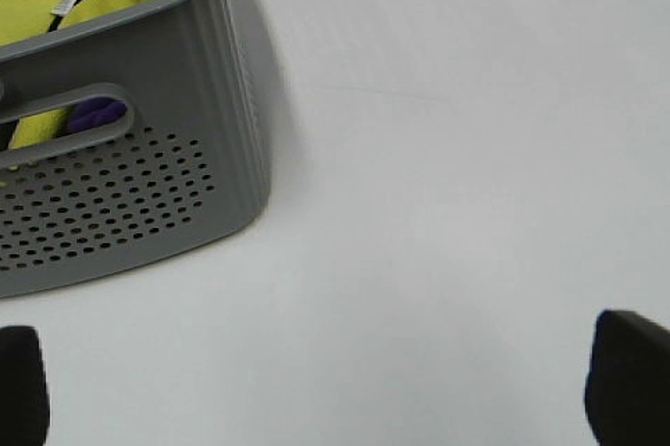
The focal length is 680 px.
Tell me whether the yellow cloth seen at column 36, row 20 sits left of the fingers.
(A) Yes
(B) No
(A)
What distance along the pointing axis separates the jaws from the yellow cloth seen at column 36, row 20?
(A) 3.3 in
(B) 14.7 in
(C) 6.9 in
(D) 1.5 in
(B)
